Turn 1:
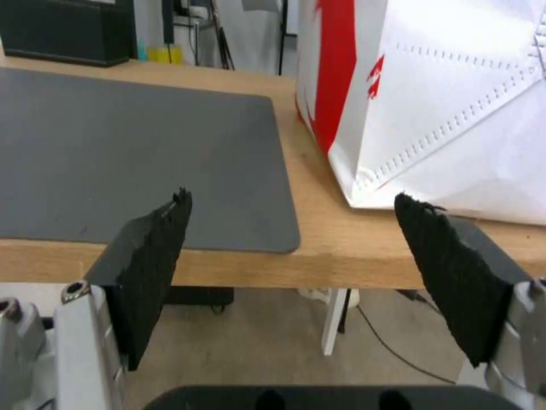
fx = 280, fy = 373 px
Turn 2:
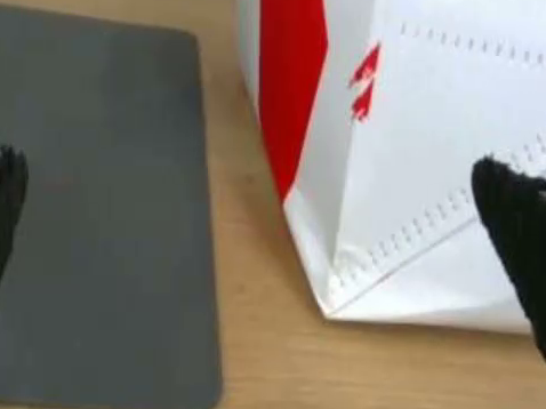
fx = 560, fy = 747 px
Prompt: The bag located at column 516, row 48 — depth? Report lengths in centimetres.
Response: approximately 19.0 cm

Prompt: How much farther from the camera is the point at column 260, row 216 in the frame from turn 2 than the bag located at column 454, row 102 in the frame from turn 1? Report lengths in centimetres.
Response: 9.4 cm

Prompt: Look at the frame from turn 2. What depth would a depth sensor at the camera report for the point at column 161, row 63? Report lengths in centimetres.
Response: approximately 41.7 cm

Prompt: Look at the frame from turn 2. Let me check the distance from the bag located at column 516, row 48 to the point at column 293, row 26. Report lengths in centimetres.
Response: approximately 8.3 cm

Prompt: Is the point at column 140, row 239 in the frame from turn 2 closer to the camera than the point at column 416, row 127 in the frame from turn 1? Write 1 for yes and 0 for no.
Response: 0

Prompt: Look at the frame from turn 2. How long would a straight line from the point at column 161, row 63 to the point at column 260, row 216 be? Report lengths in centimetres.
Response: approximately 18.8 cm

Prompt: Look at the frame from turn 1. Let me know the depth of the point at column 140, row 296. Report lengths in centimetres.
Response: approximately 8.8 cm

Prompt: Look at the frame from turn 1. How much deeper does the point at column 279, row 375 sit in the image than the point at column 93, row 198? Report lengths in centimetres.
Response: approximately 74.5 cm

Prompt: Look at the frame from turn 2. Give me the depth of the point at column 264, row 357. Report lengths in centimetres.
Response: approximately 19.8 cm

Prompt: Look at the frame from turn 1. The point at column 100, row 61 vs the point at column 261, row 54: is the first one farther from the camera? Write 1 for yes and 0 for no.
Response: 0

